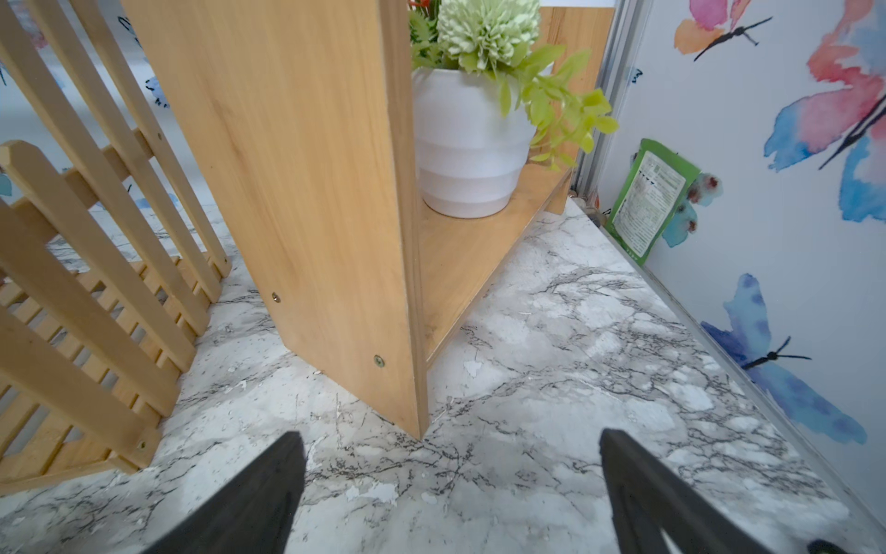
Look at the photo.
alignment move for the wooden stand at (287, 87)?
a. left: 5.9 centimeters, then up: 9.4 centimeters b. right: 5.9 centimeters, then up: 9.4 centimeters c. left: 5.9 centimeters, then down: 9.4 centimeters d. right: 5.9 centimeters, then down: 9.4 centimeters
a.

